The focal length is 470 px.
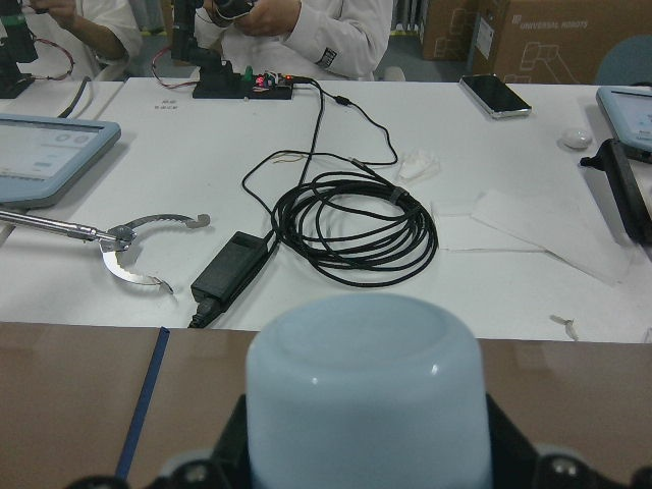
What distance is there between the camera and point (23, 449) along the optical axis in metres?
0.374

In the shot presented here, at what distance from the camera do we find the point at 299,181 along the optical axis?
74.7 centimetres

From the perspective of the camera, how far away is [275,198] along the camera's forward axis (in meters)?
0.718

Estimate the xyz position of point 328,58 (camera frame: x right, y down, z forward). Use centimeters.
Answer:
(0.1, -46.1, 117.5)

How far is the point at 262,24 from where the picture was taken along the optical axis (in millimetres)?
1107

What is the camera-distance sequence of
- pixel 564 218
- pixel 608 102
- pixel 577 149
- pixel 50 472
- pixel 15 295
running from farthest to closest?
pixel 608 102 > pixel 577 149 > pixel 564 218 > pixel 15 295 > pixel 50 472

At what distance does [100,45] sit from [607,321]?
1282mm

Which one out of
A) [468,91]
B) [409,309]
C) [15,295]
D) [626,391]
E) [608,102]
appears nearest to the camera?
[409,309]

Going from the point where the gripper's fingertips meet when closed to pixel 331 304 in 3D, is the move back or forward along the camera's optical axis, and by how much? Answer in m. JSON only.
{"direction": "back", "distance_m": 0.029}

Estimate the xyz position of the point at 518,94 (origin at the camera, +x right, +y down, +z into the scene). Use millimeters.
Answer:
(378, -299, 943)

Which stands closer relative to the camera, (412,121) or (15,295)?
(15,295)

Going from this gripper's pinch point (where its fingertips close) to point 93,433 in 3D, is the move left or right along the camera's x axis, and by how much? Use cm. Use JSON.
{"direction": "left", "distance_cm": 20.3}

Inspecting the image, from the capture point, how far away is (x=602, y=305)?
1.865 feet

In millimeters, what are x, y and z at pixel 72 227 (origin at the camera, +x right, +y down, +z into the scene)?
(-337, -22, 625)

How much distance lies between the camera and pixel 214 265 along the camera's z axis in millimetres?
579

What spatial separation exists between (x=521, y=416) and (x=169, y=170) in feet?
2.028

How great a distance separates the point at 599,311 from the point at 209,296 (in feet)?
1.514

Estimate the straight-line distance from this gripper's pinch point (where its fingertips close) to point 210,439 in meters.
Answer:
0.264

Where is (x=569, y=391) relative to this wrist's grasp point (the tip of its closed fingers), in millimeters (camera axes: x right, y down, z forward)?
(197, 69, 248)

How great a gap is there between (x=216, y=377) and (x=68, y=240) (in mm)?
369

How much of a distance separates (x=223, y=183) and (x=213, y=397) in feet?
1.349

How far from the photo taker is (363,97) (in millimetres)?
941

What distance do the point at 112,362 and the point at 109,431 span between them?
6.6 centimetres

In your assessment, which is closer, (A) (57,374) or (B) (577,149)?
(A) (57,374)

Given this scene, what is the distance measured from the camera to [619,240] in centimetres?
64.6

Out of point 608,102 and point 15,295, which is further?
point 608,102

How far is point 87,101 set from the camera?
937 millimetres
